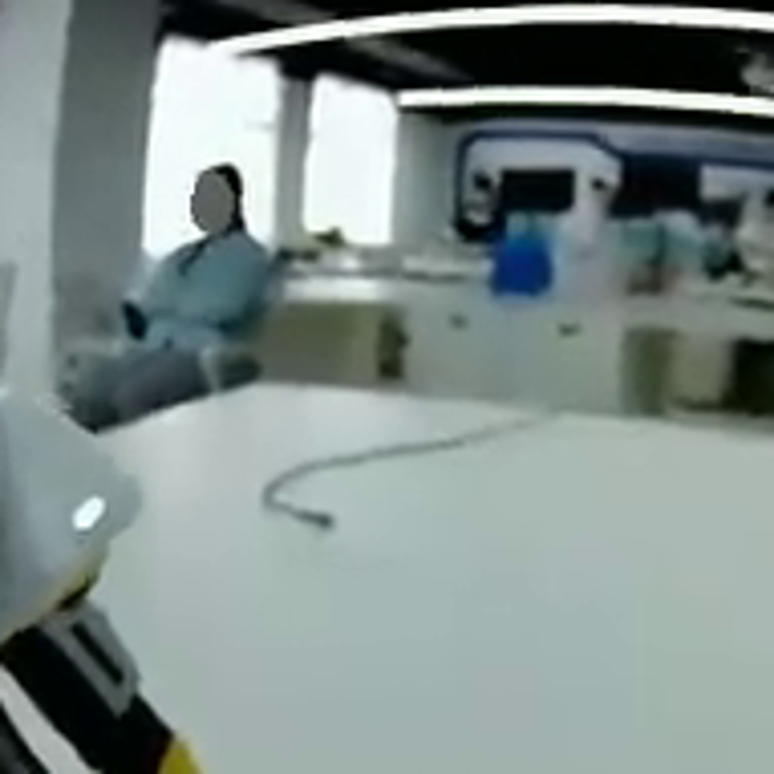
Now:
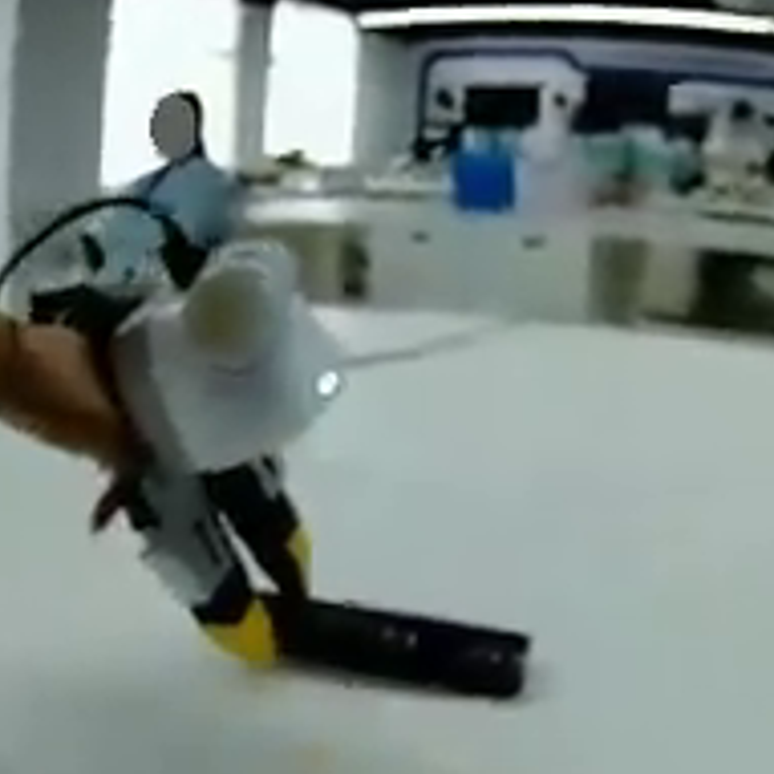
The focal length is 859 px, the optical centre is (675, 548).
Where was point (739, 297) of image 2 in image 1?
[770, 383]
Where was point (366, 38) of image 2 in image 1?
[405, 117]
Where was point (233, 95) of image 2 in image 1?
[273, 169]
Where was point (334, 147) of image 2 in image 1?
[373, 226]
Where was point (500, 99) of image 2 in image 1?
[535, 183]
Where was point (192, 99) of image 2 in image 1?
[231, 172]
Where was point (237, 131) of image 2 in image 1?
[277, 206]
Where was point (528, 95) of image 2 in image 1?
[563, 179]
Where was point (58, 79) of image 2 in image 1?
[100, 146]
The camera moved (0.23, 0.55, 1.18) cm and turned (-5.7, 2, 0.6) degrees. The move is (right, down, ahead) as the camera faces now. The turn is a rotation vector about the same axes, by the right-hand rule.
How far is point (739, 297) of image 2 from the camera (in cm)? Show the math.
In image 1: (770, 383)
Lens distortion: too large to triangulate
Depth ≈ 422.6 cm
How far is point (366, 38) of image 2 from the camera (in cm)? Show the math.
In image 1: (405, 117)
Lens distortion: too large to triangulate
Depth ≈ 458.5 cm
